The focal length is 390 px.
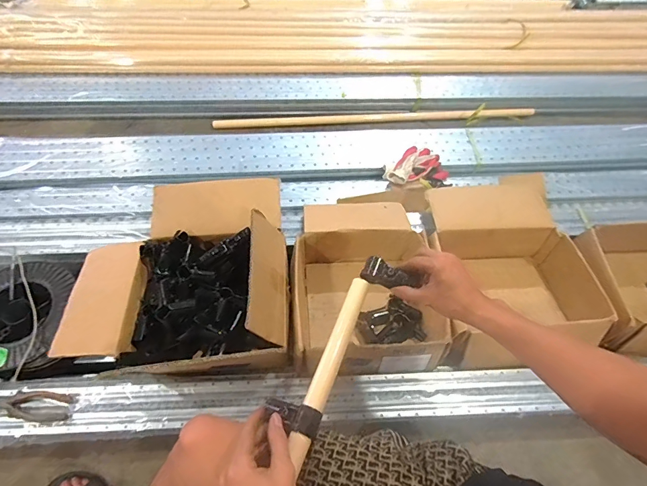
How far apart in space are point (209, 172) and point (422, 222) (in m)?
0.644

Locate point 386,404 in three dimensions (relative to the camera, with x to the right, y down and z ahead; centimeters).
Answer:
(13.0, 33.0, 79.6)

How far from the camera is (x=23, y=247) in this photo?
3.080ft

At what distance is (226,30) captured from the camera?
153.0 cm

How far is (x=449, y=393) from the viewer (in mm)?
812

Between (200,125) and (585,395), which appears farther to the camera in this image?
(200,125)

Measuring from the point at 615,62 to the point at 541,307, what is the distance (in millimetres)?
1213

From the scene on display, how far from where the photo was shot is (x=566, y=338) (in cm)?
45.1

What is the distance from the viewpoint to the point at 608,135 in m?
1.317

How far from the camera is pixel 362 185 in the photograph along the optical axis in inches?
46.12

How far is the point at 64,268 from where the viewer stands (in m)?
0.902

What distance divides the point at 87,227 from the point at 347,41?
3.648 feet

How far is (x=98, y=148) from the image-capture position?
3.958 ft

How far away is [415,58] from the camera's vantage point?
1.461 meters

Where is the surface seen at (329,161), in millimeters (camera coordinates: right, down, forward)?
(18, -254, 1213)

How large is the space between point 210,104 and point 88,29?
51.0 cm

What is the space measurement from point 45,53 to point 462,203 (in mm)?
1490

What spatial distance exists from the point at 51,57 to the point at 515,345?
5.479 feet

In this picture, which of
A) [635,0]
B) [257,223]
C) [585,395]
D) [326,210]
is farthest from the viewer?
[635,0]

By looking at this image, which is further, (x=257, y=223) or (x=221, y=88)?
(x=221, y=88)

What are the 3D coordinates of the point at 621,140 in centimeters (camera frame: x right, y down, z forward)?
(100.5, -34.5, 131.0)

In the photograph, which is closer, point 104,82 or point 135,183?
point 135,183

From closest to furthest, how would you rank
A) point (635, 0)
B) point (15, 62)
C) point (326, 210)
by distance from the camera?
point (326, 210), point (15, 62), point (635, 0)
